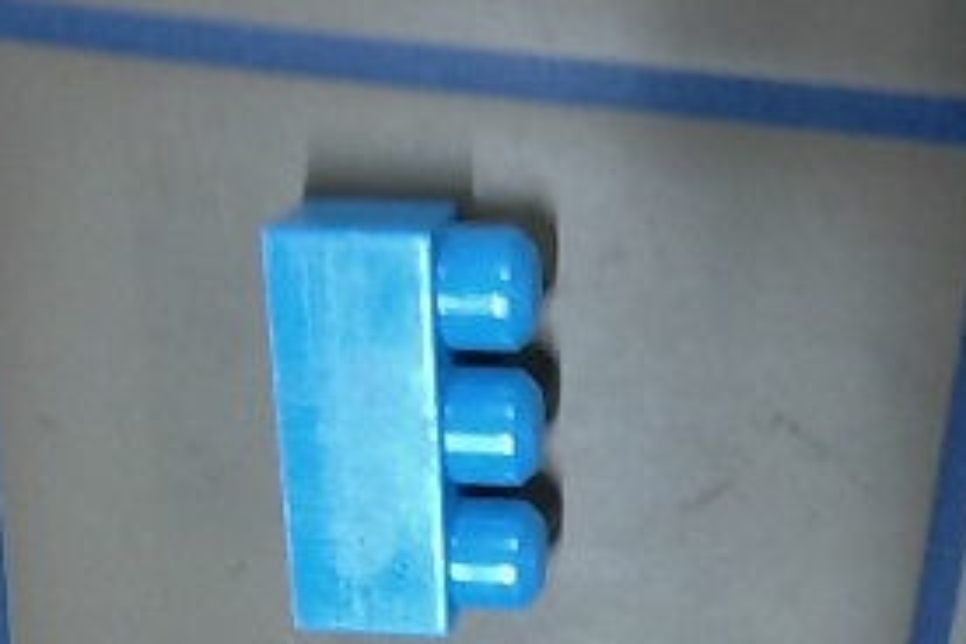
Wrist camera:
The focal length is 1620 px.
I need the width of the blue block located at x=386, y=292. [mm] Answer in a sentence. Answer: The width across the blue block located at x=386, y=292 works out to 59 mm.
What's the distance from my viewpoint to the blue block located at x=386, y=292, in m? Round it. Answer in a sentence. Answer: Seen from the camera, the blue block located at x=386, y=292 lies at a depth of 0.34 m.
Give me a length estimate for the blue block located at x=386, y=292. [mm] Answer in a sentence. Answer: The estimated length of the blue block located at x=386, y=292 is 98 mm.
